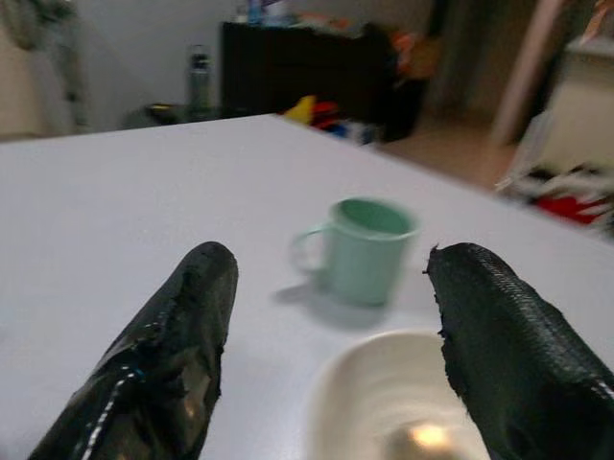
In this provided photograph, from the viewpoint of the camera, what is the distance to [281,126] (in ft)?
2.840

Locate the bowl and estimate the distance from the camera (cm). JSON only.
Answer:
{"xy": [385, 402], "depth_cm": 25.4}

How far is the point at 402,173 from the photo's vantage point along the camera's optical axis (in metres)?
0.721

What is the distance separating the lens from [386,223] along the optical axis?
397 millimetres

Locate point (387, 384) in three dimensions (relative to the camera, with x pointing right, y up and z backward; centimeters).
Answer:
(5.4, -10.6, -26.5)

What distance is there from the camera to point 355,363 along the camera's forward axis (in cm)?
26.3

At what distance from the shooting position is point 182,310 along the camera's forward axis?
0.069m

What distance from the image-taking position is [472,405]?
0.080m

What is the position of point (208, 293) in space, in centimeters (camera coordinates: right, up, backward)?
(-2.0, -1.3, -7.8)

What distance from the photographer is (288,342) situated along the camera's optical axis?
317 millimetres

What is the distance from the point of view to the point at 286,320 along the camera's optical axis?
341 millimetres

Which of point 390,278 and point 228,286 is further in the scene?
point 390,278

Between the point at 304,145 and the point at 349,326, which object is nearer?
the point at 349,326

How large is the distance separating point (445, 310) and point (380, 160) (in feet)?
2.309

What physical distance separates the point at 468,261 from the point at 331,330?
265mm

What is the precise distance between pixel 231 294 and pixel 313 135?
770 mm

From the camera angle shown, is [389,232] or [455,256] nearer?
[455,256]

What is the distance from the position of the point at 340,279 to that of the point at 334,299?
0.020 metres
